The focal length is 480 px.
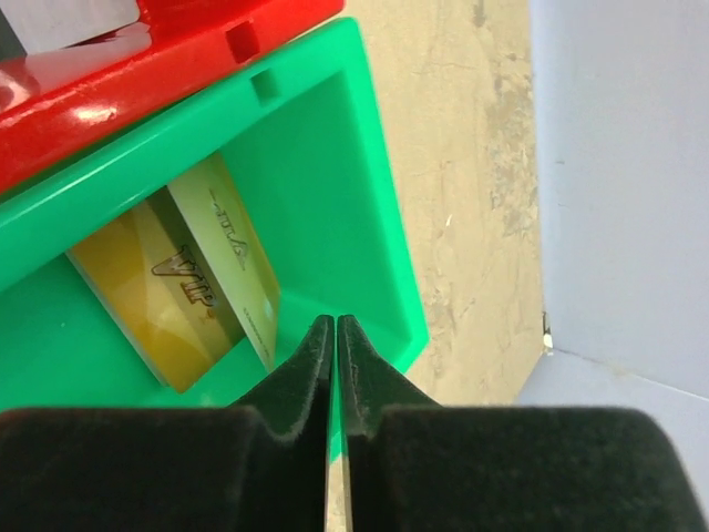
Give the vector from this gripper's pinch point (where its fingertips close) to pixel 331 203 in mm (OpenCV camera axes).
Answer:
(-2, -39, 15)

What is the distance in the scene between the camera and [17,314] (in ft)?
0.478

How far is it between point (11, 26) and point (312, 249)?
112 mm

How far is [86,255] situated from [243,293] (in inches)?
2.09

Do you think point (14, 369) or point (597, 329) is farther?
point (597, 329)

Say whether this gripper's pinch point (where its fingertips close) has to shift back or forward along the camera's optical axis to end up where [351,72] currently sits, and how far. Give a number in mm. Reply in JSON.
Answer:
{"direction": "back", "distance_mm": 21}

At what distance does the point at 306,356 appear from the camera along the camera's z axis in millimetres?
104

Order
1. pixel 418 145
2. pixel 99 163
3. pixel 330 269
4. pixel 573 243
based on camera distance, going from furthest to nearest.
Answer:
pixel 573 243 > pixel 418 145 > pixel 330 269 > pixel 99 163

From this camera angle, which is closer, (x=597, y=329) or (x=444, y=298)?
(x=444, y=298)

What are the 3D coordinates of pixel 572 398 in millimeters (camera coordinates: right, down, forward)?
(252, 153, 559)

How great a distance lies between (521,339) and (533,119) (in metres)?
0.225

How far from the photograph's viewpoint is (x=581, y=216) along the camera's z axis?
0.477 metres

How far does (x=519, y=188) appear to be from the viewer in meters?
0.416

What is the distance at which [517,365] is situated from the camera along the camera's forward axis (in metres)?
0.524

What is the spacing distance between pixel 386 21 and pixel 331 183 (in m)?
0.133

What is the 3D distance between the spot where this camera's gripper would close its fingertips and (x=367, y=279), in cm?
3.6

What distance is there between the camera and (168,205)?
0.526ft

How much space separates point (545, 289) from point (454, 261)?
247 mm

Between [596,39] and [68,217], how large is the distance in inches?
16.25

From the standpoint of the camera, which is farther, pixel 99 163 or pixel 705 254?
pixel 705 254

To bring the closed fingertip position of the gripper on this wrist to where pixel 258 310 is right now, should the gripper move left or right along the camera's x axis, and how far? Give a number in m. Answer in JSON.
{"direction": "left", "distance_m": 0.032}

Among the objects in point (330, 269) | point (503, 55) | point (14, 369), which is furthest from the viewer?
point (503, 55)

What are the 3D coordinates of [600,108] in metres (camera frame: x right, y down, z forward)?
(0.205, -0.131, 0.405)

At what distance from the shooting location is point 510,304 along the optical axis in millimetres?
463

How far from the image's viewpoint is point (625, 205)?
1.446 ft

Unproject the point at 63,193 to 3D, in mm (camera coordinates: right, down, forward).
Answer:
(-51, -13, 83)

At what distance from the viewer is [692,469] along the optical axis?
0.458 metres
